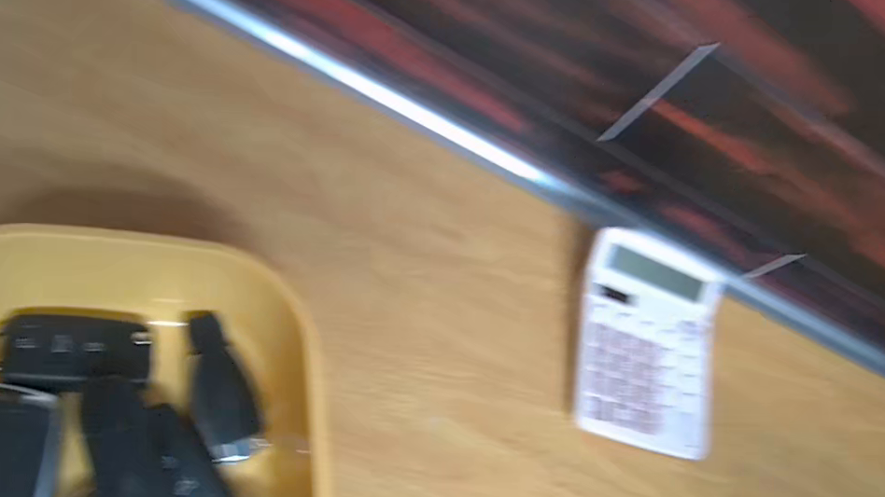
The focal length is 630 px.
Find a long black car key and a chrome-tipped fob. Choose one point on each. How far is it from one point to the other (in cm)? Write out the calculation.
Long black car key: at (60, 348), depth ≈ 30.9 cm
Chrome-tipped fob: at (10, 425), depth ≈ 28.6 cm
Gap across the image ≈ 3.4 cm
Depth gap = 30.9 - 28.6 = 2.3 cm
Total distance = √(gap across the image² + depth gap²) = √(3.4² + 2.3²) = 4.1 cm
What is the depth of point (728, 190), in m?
0.53
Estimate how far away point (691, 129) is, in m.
0.48
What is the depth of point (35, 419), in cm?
29.1
